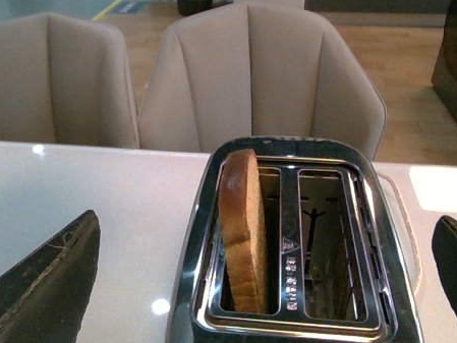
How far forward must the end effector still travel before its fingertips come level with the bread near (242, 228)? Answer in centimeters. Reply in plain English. The bread near (242, 228) lies ahead of the gripper tips, along the gripper axis, by 11.4 cm.
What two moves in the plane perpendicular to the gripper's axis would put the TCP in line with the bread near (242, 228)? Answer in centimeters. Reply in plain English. In the tool frame, pointing the fingers straight at the bread near (242, 228) calls for a shift of 0.2 cm left and 10.6 cm down.
